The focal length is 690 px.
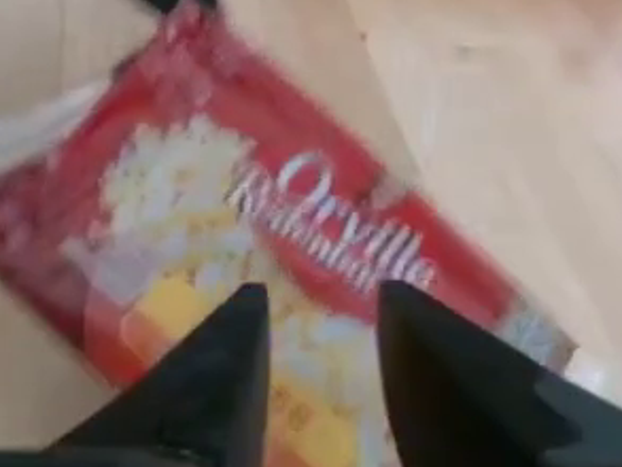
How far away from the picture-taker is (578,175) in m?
0.302

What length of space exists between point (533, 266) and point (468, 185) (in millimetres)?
41

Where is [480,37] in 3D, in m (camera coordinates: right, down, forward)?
(0.084, -0.099, 0.346)

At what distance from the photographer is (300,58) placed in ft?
0.997

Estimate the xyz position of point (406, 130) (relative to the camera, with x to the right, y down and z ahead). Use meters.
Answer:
(0.040, -0.044, 0.293)

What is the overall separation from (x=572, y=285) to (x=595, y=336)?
0.021 m

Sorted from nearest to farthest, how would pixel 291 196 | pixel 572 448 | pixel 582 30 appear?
pixel 572 448, pixel 291 196, pixel 582 30

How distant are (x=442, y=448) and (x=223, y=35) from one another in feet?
0.441

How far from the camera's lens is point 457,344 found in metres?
0.083

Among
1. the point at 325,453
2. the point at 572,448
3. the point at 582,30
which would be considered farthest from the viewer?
the point at 582,30

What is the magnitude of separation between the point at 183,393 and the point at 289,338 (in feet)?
0.309

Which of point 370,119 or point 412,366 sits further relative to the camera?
point 370,119

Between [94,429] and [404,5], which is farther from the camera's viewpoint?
[404,5]

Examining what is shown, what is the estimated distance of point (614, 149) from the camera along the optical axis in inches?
12.52

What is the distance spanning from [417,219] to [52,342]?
0.368 feet

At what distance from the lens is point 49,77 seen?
26.2cm

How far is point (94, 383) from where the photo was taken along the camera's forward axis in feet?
0.646

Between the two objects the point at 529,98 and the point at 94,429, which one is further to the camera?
the point at 529,98

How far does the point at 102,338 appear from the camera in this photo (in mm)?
151

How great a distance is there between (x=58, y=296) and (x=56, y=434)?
56mm

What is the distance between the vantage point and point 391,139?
28.7 centimetres

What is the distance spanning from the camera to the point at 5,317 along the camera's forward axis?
0.660 ft

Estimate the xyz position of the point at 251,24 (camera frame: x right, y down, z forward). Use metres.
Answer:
(-0.028, -0.097, 0.310)
